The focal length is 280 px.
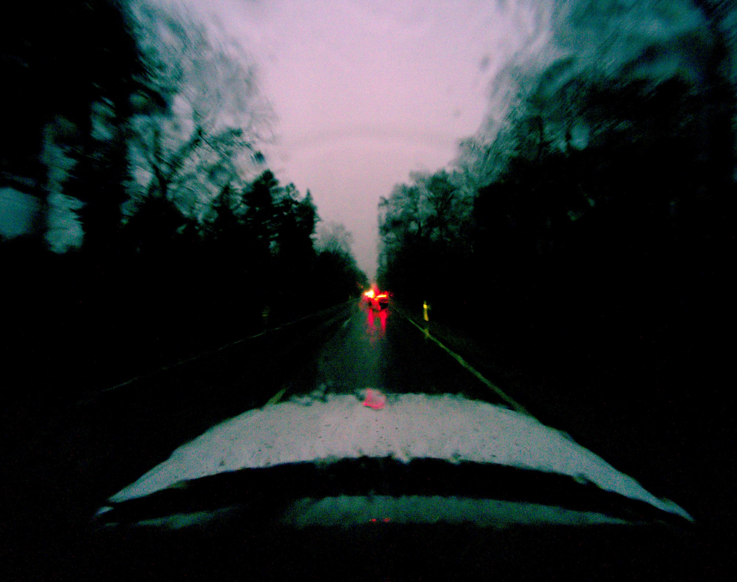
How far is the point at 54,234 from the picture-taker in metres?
10.6

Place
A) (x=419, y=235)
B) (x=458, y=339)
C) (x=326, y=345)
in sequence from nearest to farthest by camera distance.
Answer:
1. (x=326, y=345)
2. (x=458, y=339)
3. (x=419, y=235)

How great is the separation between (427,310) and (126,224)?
57.4 feet

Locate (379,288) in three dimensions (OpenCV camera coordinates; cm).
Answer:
(54, -11, 2785)

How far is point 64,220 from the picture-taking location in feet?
34.8

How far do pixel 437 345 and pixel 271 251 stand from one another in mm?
30598

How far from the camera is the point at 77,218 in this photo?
10.8 m

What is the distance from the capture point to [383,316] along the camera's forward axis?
27.7 metres

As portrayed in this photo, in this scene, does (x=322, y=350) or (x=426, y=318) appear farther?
(x=426, y=318)

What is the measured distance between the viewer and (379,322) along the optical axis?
2761 centimetres

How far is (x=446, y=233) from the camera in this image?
32731 mm

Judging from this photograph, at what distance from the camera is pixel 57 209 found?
34.6 ft

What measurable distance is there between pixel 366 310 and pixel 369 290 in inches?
82.6

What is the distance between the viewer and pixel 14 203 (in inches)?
402

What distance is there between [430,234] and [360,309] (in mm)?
17006

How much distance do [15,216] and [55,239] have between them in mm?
1270

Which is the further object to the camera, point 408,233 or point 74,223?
point 408,233

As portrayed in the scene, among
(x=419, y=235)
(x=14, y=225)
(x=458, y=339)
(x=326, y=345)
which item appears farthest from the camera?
(x=419, y=235)

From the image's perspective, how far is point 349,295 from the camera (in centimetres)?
6365

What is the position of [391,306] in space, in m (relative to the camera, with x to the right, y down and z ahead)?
(1.80, 1.74, 27.93)

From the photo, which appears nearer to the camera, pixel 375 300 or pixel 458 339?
pixel 458 339

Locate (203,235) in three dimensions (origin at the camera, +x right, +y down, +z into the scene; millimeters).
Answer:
(-16583, -5238, 26929)

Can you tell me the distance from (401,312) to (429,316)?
6.24 metres
